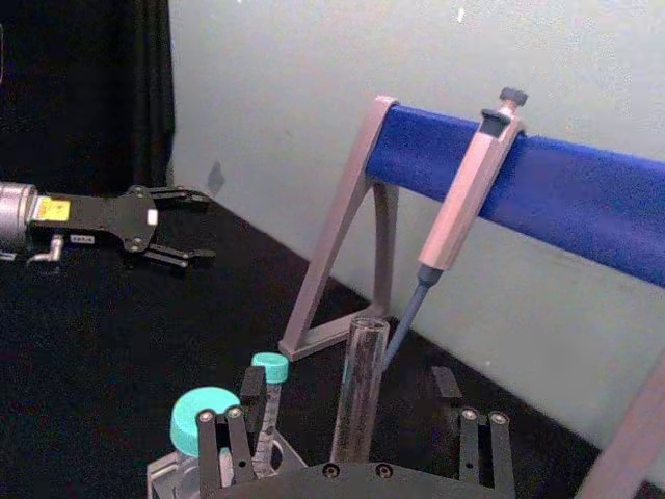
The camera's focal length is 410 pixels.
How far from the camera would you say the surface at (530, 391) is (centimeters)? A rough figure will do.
44 cm
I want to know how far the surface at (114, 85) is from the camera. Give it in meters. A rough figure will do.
0.92 m
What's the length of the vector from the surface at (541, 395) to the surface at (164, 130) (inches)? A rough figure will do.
36 in
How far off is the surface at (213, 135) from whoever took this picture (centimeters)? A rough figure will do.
84 cm
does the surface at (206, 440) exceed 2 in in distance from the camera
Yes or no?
Yes
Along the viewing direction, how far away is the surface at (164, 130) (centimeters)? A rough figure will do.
96 cm
